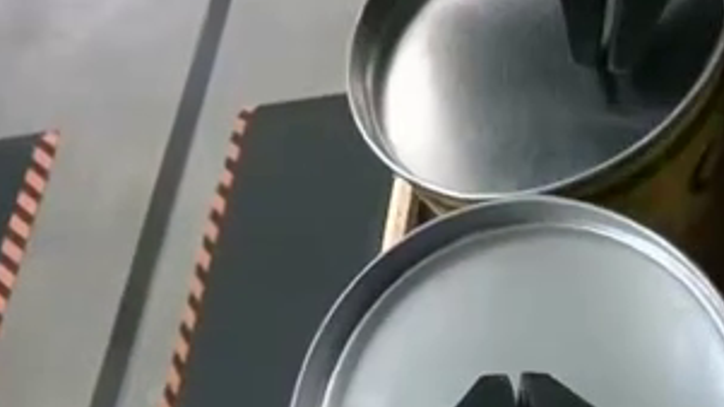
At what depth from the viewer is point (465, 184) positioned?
125 mm

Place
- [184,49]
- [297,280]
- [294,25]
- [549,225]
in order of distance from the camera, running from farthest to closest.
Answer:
1. [184,49]
2. [294,25]
3. [297,280]
4. [549,225]

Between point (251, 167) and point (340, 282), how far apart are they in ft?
1.227

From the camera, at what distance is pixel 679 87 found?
11.4cm

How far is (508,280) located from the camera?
0.113m

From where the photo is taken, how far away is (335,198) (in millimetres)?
1529

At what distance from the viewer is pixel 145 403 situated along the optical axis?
1.564m

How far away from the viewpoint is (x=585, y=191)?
0.377 ft

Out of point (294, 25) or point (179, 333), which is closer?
point (179, 333)

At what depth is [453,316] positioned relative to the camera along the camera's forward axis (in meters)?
0.115

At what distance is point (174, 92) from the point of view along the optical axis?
1.935m

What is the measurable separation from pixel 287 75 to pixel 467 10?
5.452ft

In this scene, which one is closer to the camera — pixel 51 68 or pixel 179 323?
pixel 179 323

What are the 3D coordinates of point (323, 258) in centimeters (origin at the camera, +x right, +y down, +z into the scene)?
(-6.9, 10.6, 148.2)

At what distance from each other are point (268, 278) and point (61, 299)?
57.1 centimetres

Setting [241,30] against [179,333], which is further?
[241,30]

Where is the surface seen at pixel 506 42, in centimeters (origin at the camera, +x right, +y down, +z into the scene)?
(2.5, -2.8, 13.6)

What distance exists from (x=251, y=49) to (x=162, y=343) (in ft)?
2.311

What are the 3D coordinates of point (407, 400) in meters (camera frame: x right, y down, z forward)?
(0.007, 0.029, 0.113)

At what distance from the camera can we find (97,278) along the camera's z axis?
1.781m

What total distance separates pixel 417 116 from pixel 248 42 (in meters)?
1.807

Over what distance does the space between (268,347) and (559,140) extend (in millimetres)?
1381

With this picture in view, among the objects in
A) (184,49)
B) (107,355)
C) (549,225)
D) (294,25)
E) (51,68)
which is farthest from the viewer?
(51,68)
